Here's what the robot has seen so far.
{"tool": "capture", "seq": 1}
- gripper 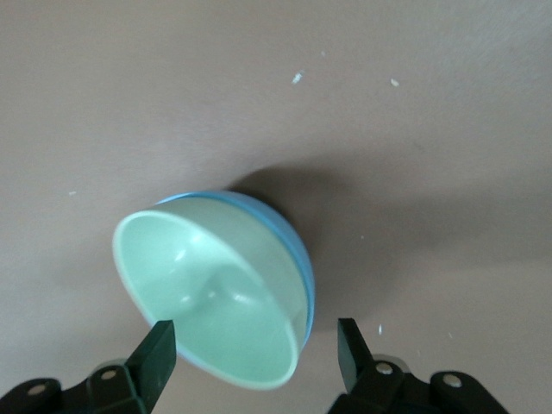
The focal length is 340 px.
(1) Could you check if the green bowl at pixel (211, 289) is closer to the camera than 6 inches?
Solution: No.
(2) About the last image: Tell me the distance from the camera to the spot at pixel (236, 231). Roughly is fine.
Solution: Around 7 inches.
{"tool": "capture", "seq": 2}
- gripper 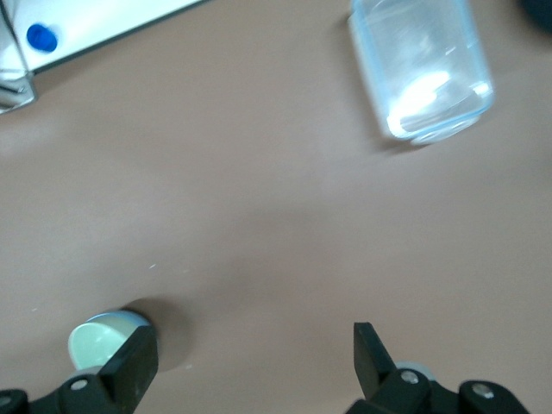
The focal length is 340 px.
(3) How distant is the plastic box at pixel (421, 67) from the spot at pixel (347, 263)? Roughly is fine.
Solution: Around 12 inches.
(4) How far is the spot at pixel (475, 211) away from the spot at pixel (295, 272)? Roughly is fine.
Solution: Around 12 inches.
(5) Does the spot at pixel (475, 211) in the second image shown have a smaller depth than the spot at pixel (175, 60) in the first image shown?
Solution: No.
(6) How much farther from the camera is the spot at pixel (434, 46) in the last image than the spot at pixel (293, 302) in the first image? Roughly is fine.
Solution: 11 inches.
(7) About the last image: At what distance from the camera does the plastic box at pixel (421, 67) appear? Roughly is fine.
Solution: Around 18 inches.
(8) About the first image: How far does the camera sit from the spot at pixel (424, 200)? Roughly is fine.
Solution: Around 8 inches.
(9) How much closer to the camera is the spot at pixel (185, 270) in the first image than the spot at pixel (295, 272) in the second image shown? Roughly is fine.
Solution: 12 inches.
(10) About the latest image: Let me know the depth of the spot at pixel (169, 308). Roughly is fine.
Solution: Around 23 inches.
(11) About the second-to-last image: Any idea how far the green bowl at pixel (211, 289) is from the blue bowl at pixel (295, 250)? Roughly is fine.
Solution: Around 3 inches.
